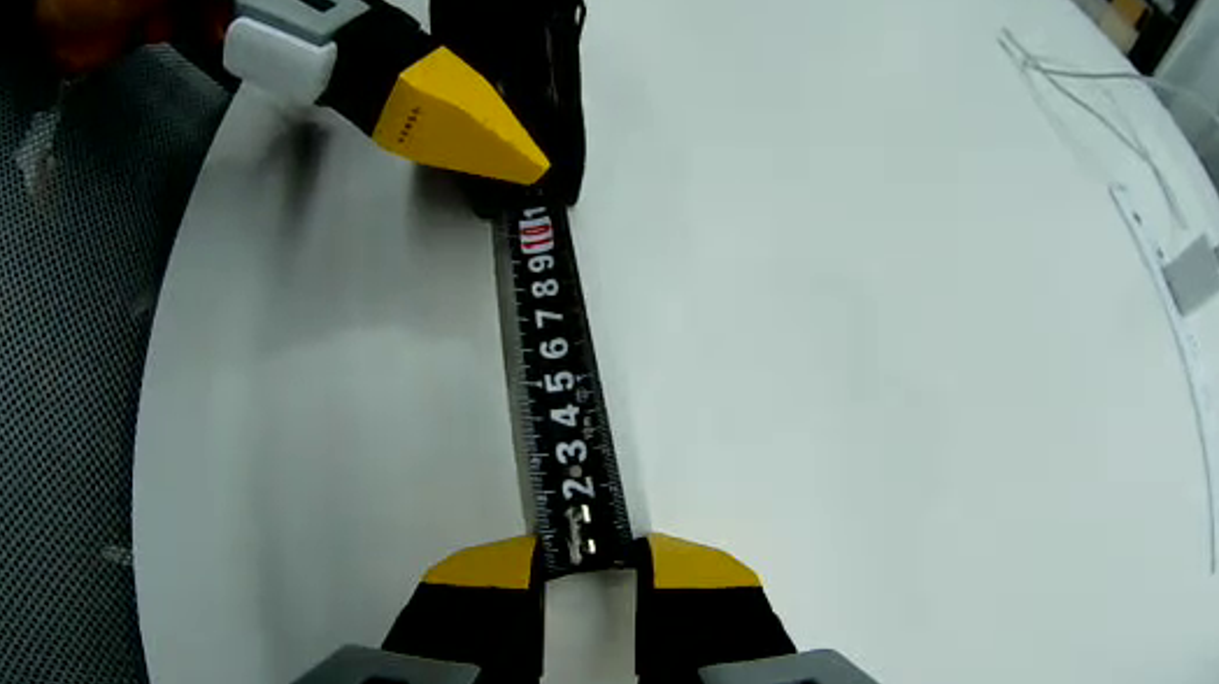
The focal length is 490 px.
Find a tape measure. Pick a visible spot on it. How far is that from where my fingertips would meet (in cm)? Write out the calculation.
Where the fingertips would meet: at (605, 518), depth ≈ 12.5 cm
Tape measure: at (564, 433), depth ≈ 11.5 cm
Forward = object depth - fingertip depth = 11.5 - 12.5 = -1.0 cm
Right of the fingertips ≈ -1.0 cm
Down from the fingertips ≈ -2.8 cm
Straight-line distance = sqrt(forward^2 + right^2 + down^2) = sqrt((-1.0)^2 + (-1.0)^2 + (-2.8)^2) = 3.1 cm
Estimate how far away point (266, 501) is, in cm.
12.9
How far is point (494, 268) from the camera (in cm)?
16.6
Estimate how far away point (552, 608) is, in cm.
11.6
